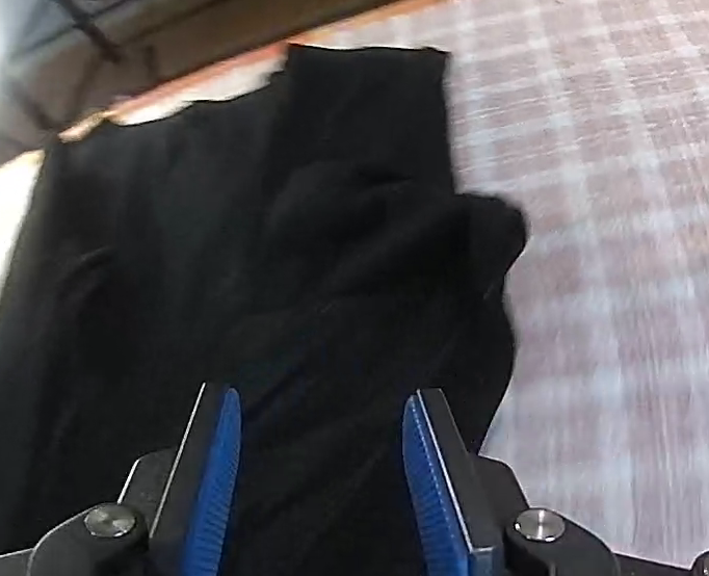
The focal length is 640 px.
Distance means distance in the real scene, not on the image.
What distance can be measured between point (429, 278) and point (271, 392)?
98 millimetres

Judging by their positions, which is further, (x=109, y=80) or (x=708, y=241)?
(x=109, y=80)

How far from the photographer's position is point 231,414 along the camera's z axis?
0.376 feet

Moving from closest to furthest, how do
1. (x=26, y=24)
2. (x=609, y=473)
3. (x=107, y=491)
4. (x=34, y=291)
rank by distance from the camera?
(x=609, y=473), (x=107, y=491), (x=34, y=291), (x=26, y=24)

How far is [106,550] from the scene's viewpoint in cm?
7.2

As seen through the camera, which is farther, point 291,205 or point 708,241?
point 291,205

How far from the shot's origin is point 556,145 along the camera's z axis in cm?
34.1

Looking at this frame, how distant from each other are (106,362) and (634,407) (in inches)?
11.77

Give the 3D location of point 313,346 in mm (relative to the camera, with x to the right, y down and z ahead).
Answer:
(-21, 30, 327)

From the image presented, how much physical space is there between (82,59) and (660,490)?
152.4 cm

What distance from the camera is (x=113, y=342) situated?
38.5 cm

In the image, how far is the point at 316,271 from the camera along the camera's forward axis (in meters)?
0.353

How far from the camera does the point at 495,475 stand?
3.73 inches

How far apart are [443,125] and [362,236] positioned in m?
0.093

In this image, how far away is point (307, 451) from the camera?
29.5cm

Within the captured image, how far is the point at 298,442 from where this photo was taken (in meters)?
0.299

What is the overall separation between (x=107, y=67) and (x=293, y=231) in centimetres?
120.1

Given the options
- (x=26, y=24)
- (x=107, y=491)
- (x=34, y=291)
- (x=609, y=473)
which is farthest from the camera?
(x=26, y=24)

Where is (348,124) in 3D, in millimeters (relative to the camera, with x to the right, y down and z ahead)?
(-3, -102, 394)

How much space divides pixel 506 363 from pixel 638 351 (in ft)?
0.197

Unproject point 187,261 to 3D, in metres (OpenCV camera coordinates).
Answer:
(-0.107, -0.016, 0.405)

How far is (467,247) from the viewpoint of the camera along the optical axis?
0.302 metres

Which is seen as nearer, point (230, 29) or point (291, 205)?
point (291, 205)
